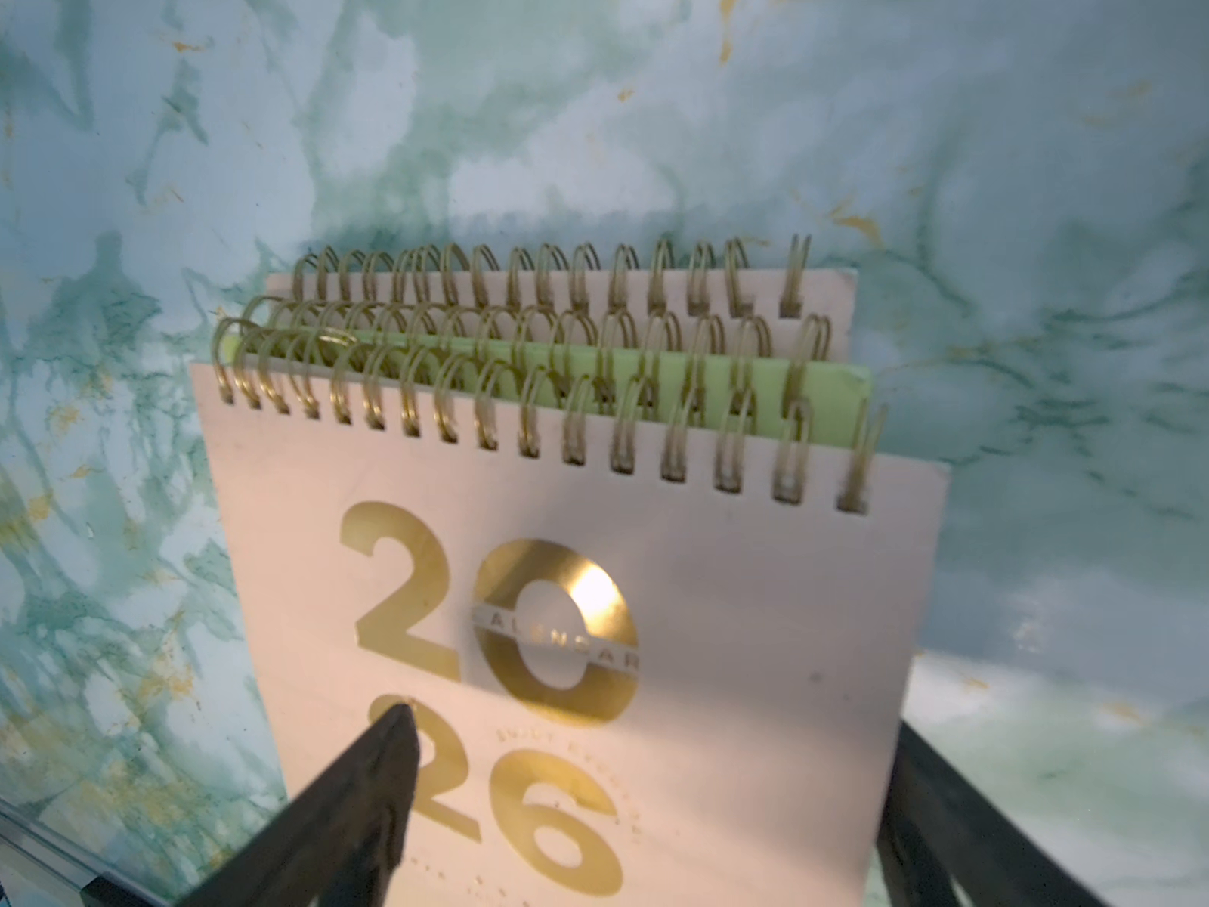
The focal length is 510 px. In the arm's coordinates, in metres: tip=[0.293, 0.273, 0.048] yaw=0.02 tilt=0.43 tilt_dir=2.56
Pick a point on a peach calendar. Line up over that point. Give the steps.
Peach calendar: pixel (578, 613)
Spot straight below the gripper: (627, 732)
Offset right in the image ≈ -0.008 m
Offset up in the image ≈ 0.022 m
Image right, in the arm's axes = (cos(yaw), sin(yaw)) = (cos(0.02), sin(0.02)) = (1.000, 0.020)
Image up, in the arm's axes = (-sin(yaw), cos(yaw)) = (-0.020, 1.000)
Move = offset right × image right + offset up × image up = -0.008 × (1.000, 0.020) + 0.022 × (-0.020, 1.000) = (-0.008, 0.022) m
New position = tip + move = (0.293, 0.273) + (-0.008, 0.022) = (0.285, 0.295) m
Length of the move = √((-0.008)² + 0.022²) = 0.023 m
Lined up to begin with (within 0.02 m)? 0.023 ≥ 0.02, so no
